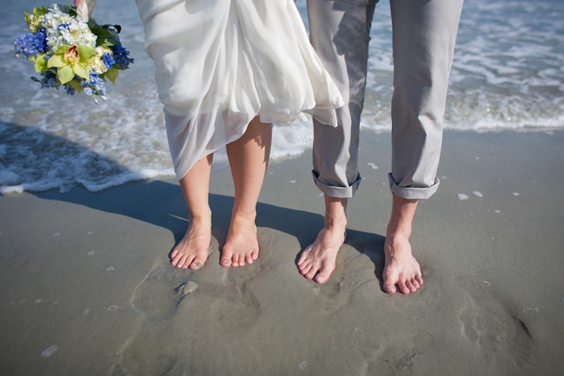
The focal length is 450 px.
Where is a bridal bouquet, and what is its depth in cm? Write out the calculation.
Pixel: (72, 51)
Edge pixels: (20, 35), (124, 69)
Apparent size = sqrt((124 - 20)^2 + (69 - 35)^2) = 109 px
Real size ≈ 25.9 cm
Depth = focal length * real size / apparent size = 450 * 25.9 / 109 = 106.9 cm
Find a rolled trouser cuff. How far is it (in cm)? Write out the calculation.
Pixel: (413, 190)
Edge pixels: (390, 188), (436, 191)
Apparent size = sqrt((436 - 390)^2 + (191 - 188)^2) = 46 px
Real size ≈ 12.5 cm
Depth = focal length * real size / apparent size = 450 * 12.5 / 46 = 122.3 cm
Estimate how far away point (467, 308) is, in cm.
117.5
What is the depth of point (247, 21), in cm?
108.3
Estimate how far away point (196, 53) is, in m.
1.118
